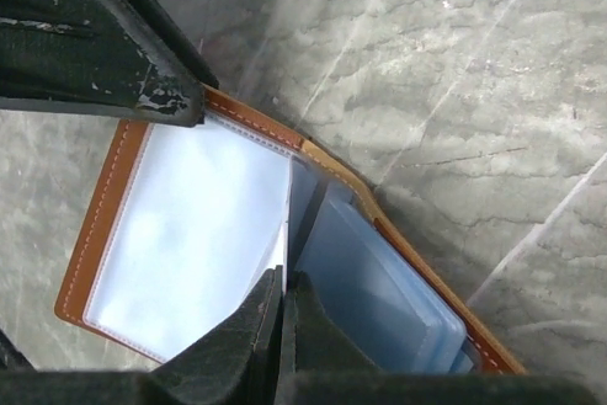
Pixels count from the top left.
jaw tips to the card holder seen at (227, 200) forward along the gripper's pointing direction: 3.4 cm
the card holder seen at (227, 200) left or right of hand: left
